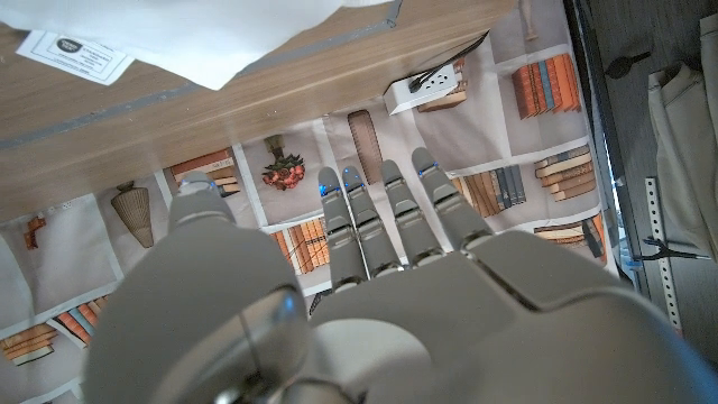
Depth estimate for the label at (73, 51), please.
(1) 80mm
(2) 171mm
(2) 171mm
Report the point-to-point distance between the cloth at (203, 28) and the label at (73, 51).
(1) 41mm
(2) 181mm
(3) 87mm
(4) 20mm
(3) 87mm
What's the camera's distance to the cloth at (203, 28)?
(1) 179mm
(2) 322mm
(1) 179mm
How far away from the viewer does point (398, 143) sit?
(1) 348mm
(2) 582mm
(2) 582mm
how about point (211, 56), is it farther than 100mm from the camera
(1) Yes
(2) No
(1) Yes
